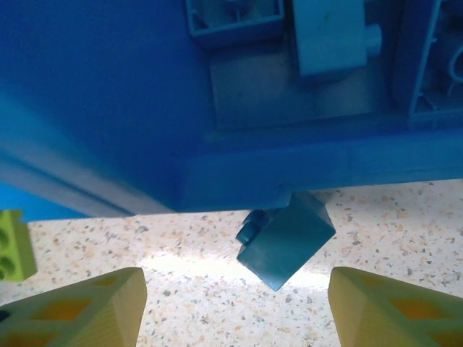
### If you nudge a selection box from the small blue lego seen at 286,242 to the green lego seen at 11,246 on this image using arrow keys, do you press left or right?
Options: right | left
left

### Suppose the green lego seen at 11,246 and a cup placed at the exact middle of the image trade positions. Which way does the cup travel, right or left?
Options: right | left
left

